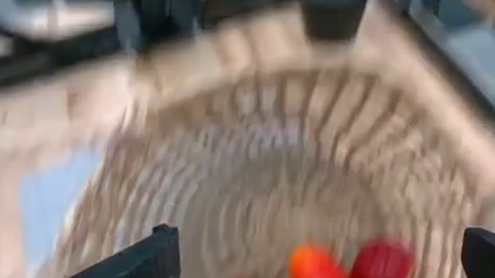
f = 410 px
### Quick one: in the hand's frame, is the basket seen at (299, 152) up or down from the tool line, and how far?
9.4 centimeters down

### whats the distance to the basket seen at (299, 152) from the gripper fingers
38.9 centimeters

